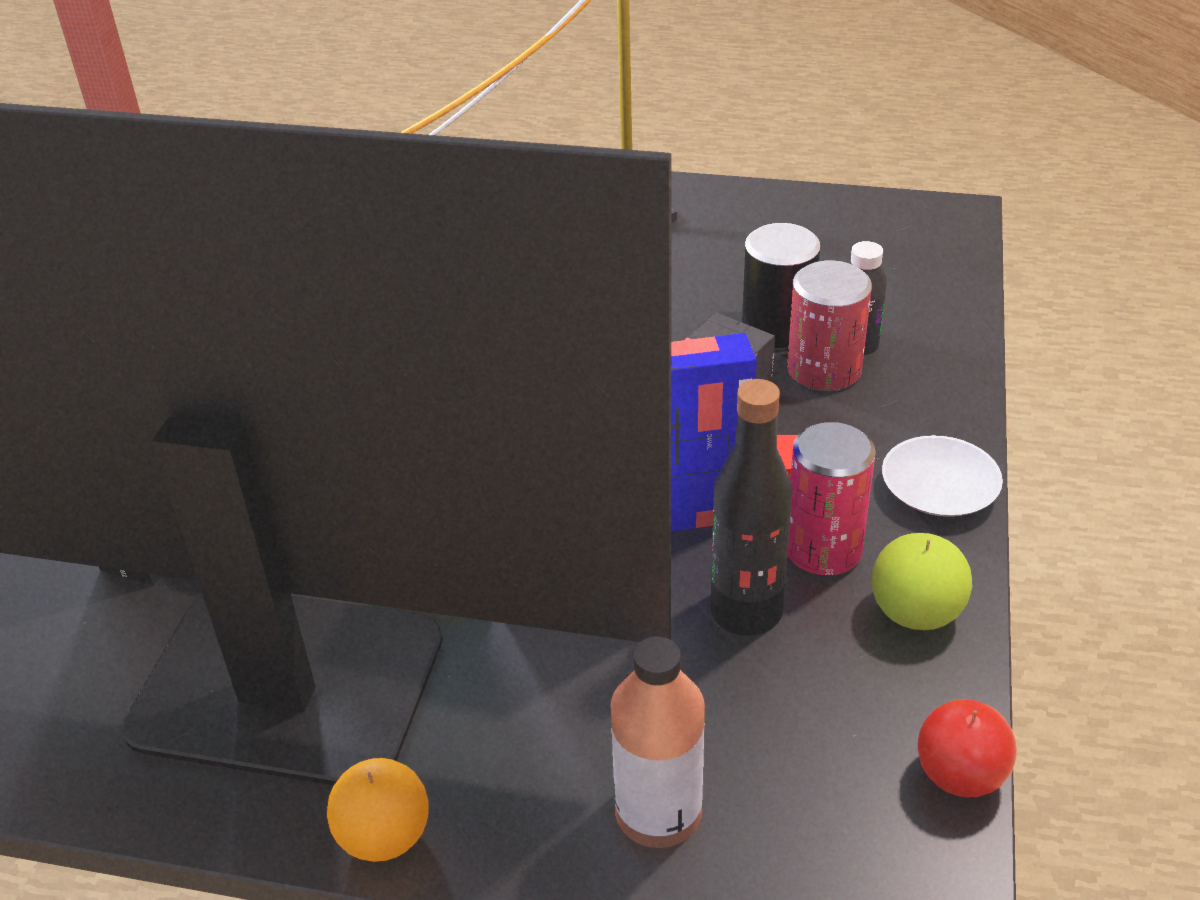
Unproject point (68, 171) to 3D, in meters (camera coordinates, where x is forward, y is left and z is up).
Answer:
(0.789, 0.308, 0.161)

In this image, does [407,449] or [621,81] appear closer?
[407,449]

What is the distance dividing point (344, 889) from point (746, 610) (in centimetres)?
37.3

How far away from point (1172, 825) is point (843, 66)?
2.433 meters

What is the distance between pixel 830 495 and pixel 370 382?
416mm

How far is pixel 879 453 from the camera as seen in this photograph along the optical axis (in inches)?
50.14

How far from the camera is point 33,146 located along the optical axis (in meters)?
0.783

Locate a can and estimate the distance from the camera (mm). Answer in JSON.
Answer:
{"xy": [828, 325], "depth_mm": 1288}

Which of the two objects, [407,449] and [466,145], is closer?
[466,145]

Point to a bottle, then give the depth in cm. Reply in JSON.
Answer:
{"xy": [658, 748], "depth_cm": 89.0}

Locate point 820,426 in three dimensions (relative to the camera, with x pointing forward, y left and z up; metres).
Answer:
(1.118, -0.181, 0.019)

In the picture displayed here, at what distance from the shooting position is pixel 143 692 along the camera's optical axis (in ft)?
3.528

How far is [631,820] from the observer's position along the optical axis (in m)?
0.956

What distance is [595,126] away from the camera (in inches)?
140.20

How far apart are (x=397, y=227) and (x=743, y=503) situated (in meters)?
0.375

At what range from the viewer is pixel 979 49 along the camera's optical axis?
382.4cm

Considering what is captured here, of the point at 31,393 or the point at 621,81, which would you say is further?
the point at 621,81

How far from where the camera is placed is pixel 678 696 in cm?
88.5

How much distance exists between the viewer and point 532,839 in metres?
0.975
